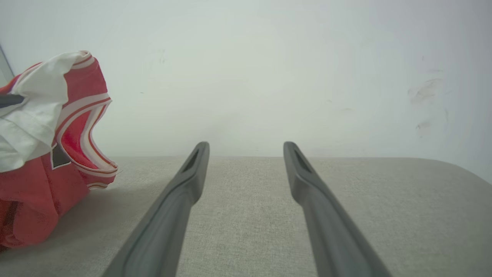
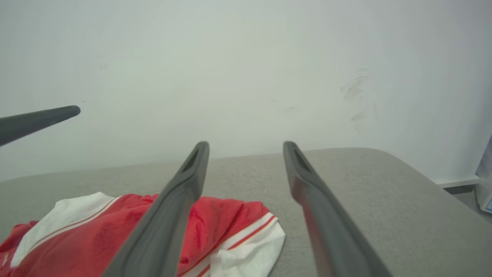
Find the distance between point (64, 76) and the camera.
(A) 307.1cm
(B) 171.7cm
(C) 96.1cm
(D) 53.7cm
D
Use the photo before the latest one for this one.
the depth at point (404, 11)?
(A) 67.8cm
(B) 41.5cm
B
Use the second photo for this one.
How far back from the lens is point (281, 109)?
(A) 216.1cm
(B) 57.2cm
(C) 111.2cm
B
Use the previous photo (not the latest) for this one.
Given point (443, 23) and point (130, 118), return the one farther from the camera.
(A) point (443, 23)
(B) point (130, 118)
B
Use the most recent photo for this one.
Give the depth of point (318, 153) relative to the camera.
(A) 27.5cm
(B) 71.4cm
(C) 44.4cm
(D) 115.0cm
C
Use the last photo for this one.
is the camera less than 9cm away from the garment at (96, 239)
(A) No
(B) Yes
A
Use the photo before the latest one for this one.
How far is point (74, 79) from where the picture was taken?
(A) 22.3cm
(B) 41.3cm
A
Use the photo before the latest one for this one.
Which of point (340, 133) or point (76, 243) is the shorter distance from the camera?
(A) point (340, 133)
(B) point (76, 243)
B
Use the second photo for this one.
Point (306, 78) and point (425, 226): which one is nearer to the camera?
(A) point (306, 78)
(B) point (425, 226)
B
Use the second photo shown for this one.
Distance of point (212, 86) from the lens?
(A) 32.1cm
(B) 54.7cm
B
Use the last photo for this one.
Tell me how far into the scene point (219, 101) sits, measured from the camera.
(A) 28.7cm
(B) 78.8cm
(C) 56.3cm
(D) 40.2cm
C
